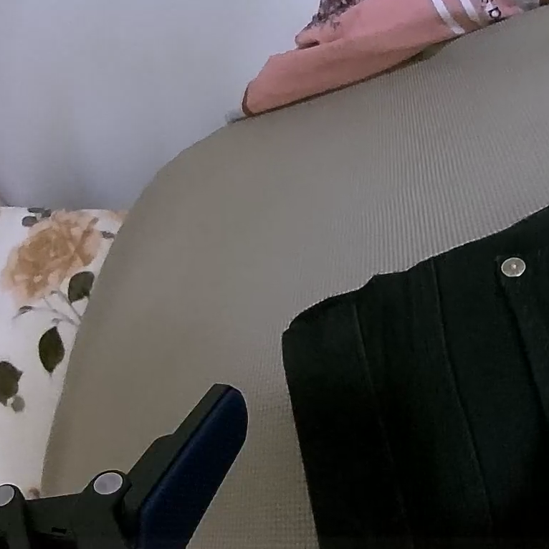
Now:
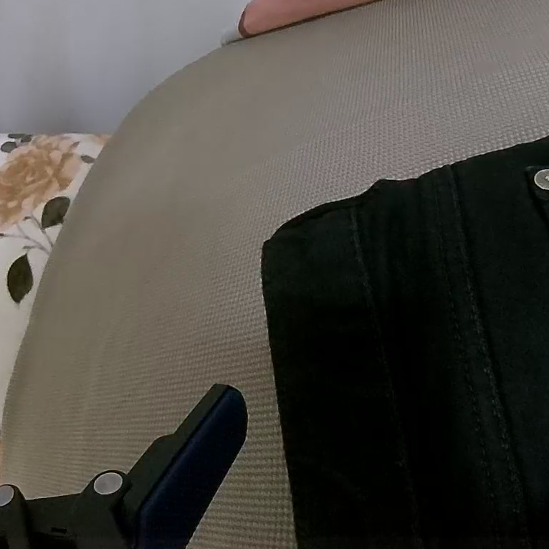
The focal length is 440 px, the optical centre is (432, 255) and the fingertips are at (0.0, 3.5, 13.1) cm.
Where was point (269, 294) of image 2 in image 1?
[290, 378]
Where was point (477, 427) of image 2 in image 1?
[458, 479]
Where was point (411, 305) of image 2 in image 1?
[402, 383]
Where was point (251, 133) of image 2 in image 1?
[261, 219]
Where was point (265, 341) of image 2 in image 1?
[289, 413]
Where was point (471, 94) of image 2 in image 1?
[455, 177]
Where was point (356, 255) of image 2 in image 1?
[357, 343]
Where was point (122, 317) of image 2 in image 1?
[156, 391]
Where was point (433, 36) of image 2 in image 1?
[420, 117]
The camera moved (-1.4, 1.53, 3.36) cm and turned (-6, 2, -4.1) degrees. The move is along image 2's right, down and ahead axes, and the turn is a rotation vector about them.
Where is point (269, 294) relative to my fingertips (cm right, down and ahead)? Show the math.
Match in image 1: (290, 378)
Lens distortion: too large to triangulate
Depth by eye ≈ 14.5 cm
Right of the camera ≈ -5.7 cm
Down from the camera ≈ 1.4 cm
From the fingertips = (right, down, depth) − fingertips = (-5.7, 1.4, 14.5) − (0.0, 3.5, 13.1) = (-5.7, -2.1, 1.4) cm
If I closed now, would that point be between the fingertips? no
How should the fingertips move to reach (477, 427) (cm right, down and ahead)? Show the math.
Match in image 1: (458, 479)
Lens distortion: noticeable, but triangulation still works here
Without the rotation = (458, 479) rotated by (6, -2, 4.1) degrees = (428, 424)
Shift in x = 428 − 477 = -49 px
Pixels from centre = 428 − 432 = -4 px
Depth = (focal length × move right − pixels from centre × move ahead) / shift = (440 × (-1.4) − (-4) × 3.36) / (-49) = (-616 − (-13.44)) / (-49) = -602.56 / (-49) = 12.3 cm
Right of the camera ≈ 1.3 cm
Down from the camera ≈ 5.1 cm
From the fingertips = (right, down, depth) − fingertips = (1.3, 5.1, 12.3) − (0.0, 3.5, 13.1) = (1.3, 1.6, -0.8) cm
If I closed now, would that point be between the fingertips? maybe
